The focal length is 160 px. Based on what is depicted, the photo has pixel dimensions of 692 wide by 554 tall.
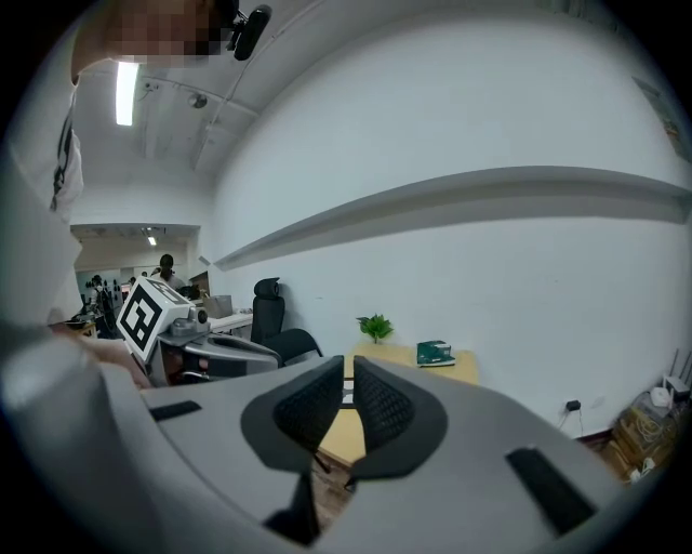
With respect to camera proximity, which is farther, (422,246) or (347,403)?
(422,246)

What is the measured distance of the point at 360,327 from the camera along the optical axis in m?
0.901

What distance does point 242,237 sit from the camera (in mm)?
1481

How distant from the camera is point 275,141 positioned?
3.760 feet

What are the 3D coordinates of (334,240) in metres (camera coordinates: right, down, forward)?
(-0.087, -0.229, 1.024)

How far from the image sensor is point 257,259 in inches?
63.60

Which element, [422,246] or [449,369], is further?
[422,246]

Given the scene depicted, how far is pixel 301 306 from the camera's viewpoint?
125.7 cm

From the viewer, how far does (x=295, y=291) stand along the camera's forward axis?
128.1 cm

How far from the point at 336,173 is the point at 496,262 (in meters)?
0.882

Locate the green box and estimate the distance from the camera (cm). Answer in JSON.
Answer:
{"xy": [436, 352], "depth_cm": 61.4}

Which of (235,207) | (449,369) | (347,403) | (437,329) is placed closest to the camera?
(347,403)

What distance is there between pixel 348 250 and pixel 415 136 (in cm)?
67.9

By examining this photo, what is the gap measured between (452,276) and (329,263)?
71.9cm

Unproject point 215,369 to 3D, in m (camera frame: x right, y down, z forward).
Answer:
(-0.131, 0.092, 0.123)

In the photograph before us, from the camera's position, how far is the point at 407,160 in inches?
23.10

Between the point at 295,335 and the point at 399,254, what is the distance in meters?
0.870

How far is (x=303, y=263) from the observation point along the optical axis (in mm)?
1208
